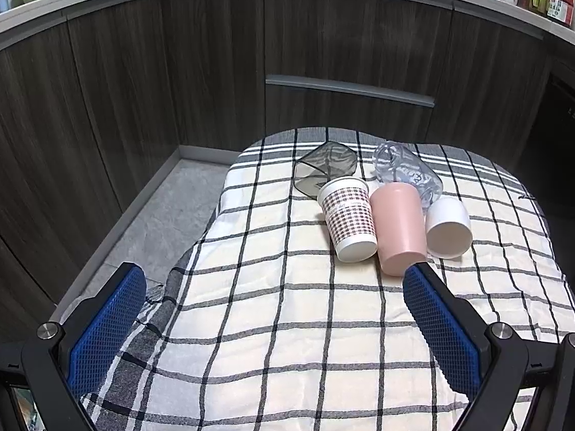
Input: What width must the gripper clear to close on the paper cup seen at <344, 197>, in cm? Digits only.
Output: 5.8
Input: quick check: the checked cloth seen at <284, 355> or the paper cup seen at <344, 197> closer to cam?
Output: checked cloth
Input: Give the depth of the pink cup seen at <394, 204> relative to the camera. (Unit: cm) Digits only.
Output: 37.6
